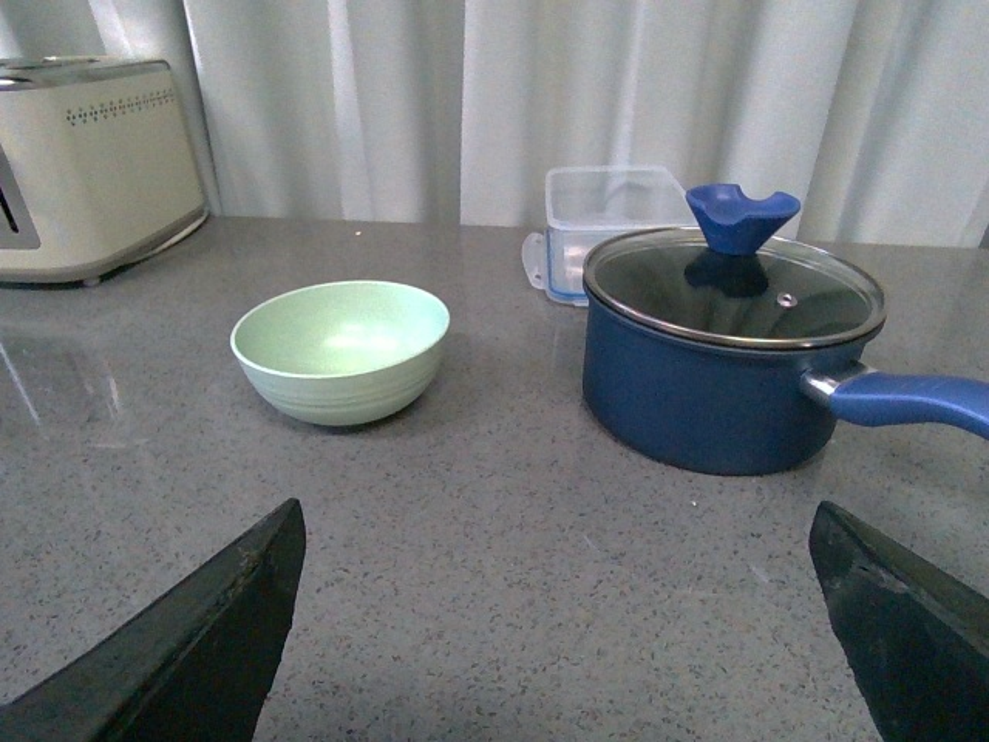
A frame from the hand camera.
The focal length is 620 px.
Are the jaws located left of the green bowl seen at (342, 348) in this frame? Nope.
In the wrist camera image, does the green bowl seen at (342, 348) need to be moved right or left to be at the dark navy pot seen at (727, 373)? right
